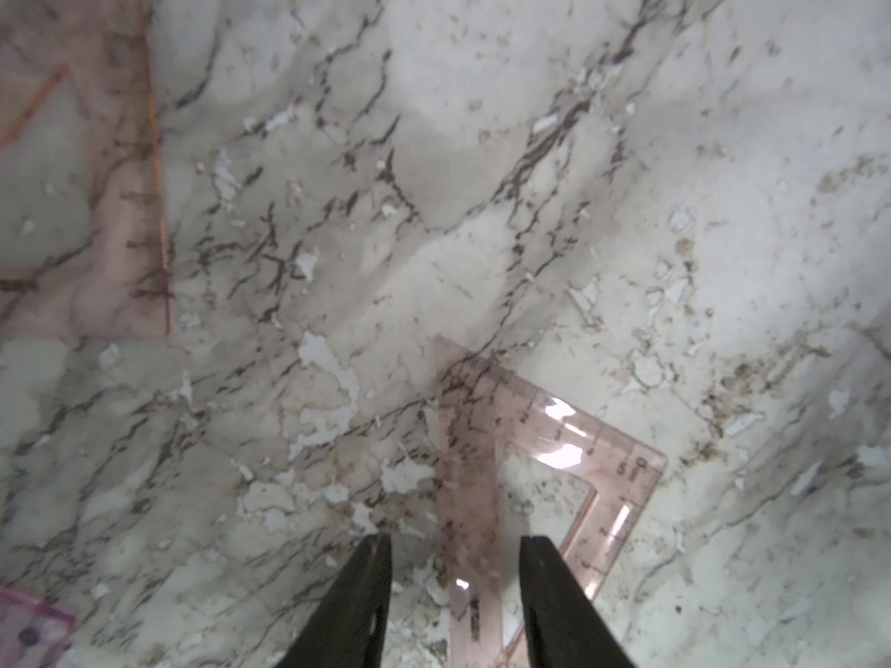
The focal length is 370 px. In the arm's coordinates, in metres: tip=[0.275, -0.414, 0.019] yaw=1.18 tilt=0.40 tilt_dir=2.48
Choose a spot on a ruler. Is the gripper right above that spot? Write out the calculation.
Ruler: pixel (98, 290)
Where the gripper would land: (452, 539)
Offset right in the image ≈ -0.082 m
Offset up in the image ≈ 0.062 m
Image right, in the arm's axes = (cos(yaw), sin(yaw)) = (cos(1.18), sin(1.18)) = (0.381, 0.925)
Image up, in the arm's axes = (-sin(yaw), cos(yaw)) = (-0.925, 0.381)
Move = offset right × image right + offset up × image up = -0.082 × (0.381, 0.925) + 0.062 × (-0.925, 0.381) = (-0.089, -0.052) m
New position = tip + move = (0.275, -0.414) + (-0.089, -0.052) = (0.186, -0.466) m
Distance to move = √((-0.089)² + (-0.052)²) = 0.103 m
Lined up (within 0.02 m)? 0.103 ≥ 0.02, so no
